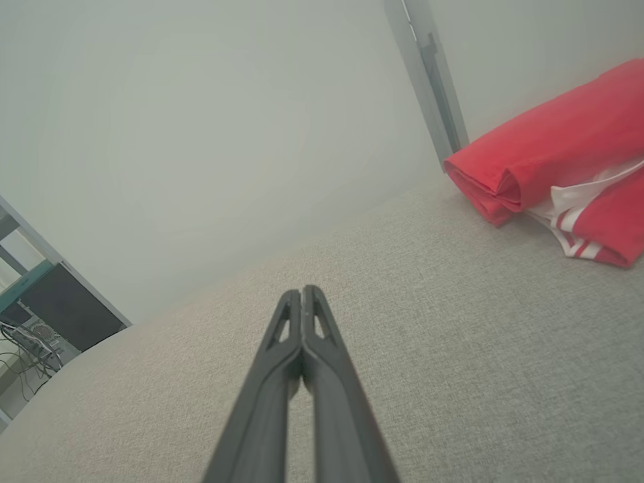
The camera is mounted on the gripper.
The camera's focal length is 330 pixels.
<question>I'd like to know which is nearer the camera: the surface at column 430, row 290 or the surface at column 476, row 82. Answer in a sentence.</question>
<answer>The nearer one is the surface at column 430, row 290.</answer>
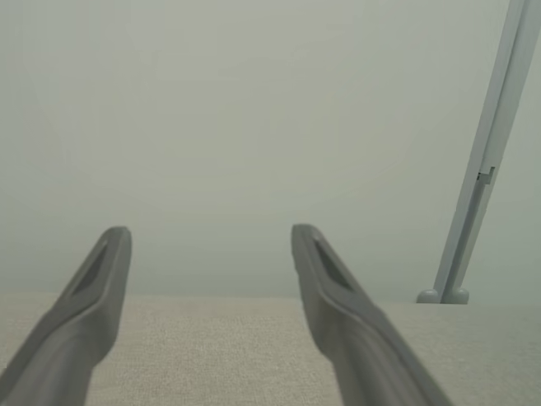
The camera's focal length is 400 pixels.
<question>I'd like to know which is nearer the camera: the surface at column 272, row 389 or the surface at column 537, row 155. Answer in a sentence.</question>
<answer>The nearer one is the surface at column 272, row 389.</answer>
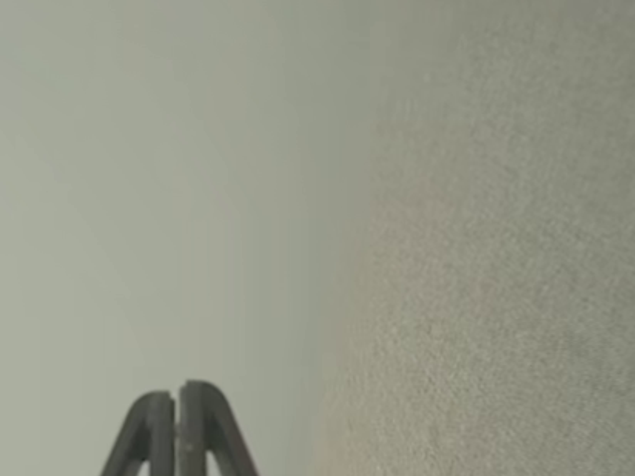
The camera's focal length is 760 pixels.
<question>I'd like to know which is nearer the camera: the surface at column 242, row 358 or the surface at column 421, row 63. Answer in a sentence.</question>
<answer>The nearer one is the surface at column 421, row 63.</answer>
